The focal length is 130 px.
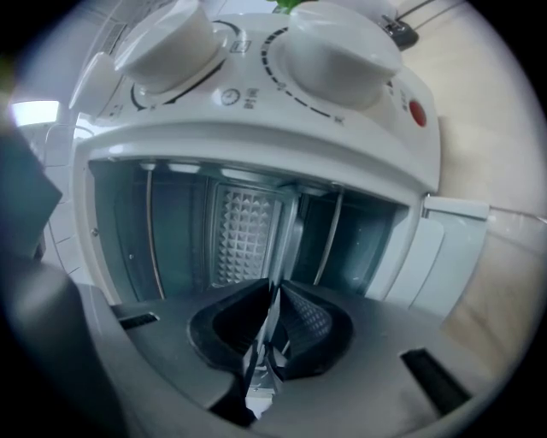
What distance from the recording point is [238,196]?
0.801ft

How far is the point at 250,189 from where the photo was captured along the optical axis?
0.773ft

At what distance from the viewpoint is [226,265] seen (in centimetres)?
30.7

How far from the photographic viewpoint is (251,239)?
292mm

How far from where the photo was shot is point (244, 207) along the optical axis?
25.7 cm

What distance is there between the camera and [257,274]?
311mm

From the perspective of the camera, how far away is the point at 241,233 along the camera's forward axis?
0.286 m

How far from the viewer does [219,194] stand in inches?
9.47

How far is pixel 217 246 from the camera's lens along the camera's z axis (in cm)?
29.2

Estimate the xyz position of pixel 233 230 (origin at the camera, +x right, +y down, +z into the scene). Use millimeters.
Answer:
(-90, 36, 282)
